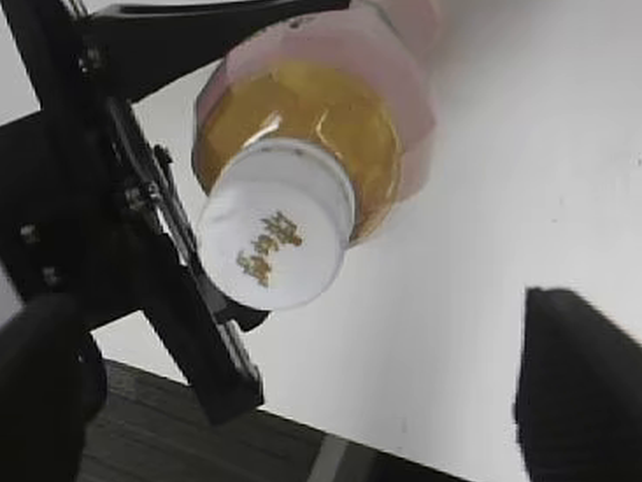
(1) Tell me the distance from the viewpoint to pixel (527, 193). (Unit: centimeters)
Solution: Approx. 38.2 centimetres
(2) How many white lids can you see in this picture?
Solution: There is one white lid.
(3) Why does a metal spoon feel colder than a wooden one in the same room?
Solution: Metal conducts heat away from your hand faster than wood does, so it feels colder even at the same temperature.
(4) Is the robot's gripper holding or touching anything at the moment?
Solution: The gripper appears to be holding or touching a bottle with a white cap and amber-coloured contents.
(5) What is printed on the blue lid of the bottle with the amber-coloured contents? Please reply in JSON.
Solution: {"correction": "The lid is white, not blue", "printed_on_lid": "a gold-coloured design"}
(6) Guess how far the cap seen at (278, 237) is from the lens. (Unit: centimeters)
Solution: Approx. 16.8 centimetres
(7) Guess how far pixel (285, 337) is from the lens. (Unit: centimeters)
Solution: Approx. 45.7 centimetres
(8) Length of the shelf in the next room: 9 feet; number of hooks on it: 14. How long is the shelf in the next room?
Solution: 9 feet.
